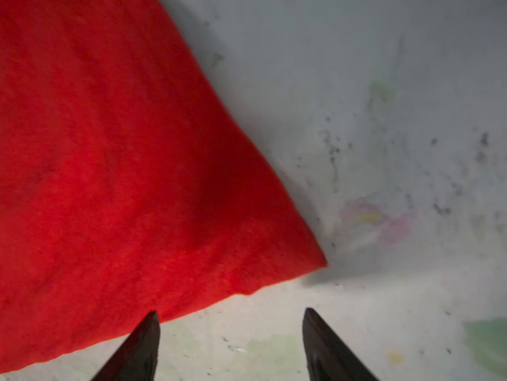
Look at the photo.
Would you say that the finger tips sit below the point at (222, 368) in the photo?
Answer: No.
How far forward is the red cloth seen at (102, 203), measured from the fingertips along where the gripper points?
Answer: 1.9in.
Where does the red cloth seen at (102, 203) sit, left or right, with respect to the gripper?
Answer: Left.
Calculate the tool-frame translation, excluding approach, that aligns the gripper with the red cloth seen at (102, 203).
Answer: 2.9in to the left, 1.1in up.
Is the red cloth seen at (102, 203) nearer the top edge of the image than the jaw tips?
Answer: Yes.
